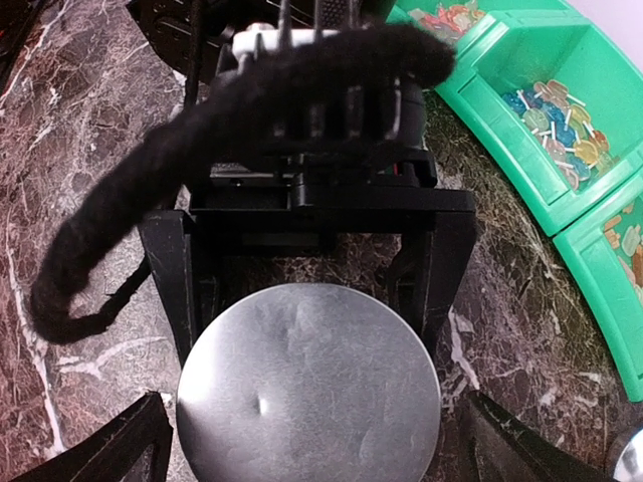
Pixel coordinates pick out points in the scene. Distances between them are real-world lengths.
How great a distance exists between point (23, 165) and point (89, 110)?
7.0 centimetres

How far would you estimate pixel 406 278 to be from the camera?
0.155 meters

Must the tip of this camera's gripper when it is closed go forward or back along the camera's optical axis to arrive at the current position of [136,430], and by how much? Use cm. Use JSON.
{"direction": "back", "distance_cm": 1.9}

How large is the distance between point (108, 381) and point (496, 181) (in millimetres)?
269

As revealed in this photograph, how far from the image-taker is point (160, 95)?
0.227 metres

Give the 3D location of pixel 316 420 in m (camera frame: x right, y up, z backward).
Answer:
(0.001, -0.051, -0.089)

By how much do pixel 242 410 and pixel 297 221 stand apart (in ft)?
0.239

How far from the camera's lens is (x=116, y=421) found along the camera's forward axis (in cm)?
7.1

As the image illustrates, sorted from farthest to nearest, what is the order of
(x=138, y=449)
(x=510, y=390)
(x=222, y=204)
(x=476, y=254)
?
1. (x=476, y=254)
2. (x=510, y=390)
3. (x=222, y=204)
4. (x=138, y=449)

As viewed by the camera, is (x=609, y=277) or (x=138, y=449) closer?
(x=138, y=449)

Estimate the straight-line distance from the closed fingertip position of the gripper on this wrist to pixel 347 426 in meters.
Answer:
0.011

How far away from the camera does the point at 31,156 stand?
20.5 centimetres

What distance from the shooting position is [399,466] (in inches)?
3.25

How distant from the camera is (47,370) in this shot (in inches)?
5.90

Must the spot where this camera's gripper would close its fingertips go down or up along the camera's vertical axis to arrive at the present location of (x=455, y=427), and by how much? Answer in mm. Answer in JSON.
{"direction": "down", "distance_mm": 45}

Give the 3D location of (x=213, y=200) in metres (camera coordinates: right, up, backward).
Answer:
(-0.039, 0.016, -0.132)

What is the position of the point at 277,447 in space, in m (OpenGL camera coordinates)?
(-0.010, -0.058, -0.085)

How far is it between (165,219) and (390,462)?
0.356 feet

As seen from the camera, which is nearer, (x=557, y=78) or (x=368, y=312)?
(x=368, y=312)

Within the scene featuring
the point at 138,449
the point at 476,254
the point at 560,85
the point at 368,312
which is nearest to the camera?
the point at 138,449

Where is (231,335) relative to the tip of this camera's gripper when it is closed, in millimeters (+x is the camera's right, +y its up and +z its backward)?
(-24, 24, -5)

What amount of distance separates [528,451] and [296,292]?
0.257ft

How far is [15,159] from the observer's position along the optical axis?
0.668ft

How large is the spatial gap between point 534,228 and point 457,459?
0.152 meters

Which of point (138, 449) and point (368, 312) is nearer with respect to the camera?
point (138, 449)

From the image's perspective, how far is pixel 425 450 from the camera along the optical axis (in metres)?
0.084

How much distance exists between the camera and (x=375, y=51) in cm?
4.6
